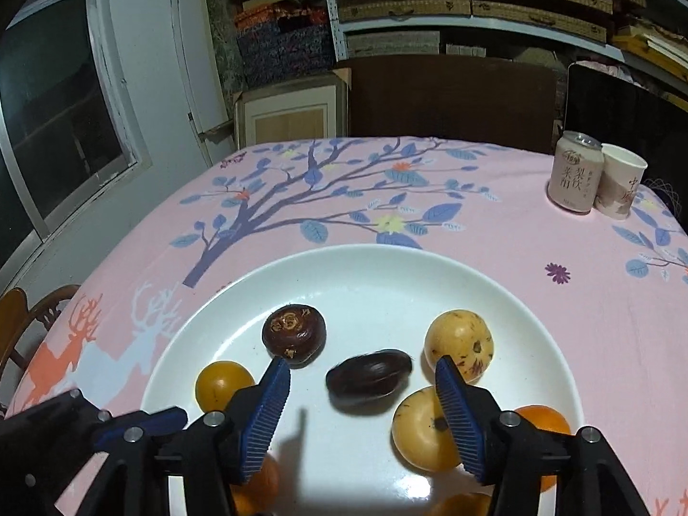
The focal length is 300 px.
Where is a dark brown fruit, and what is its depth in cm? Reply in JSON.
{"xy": [369, 379], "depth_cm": 14.3}
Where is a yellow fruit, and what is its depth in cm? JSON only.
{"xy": [459, 343], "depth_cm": 14.4}
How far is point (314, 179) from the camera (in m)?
0.397
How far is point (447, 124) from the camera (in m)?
1.012
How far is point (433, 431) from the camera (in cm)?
11.8
